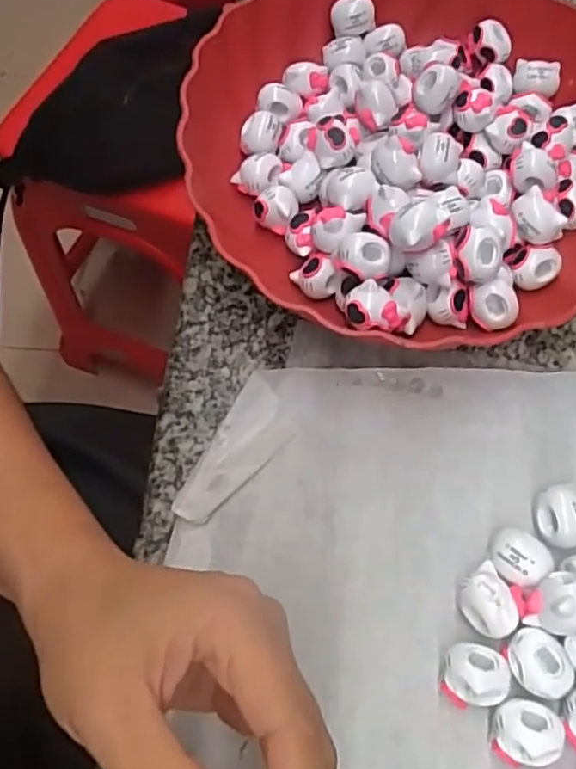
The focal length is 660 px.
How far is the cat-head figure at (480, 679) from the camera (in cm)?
25.4
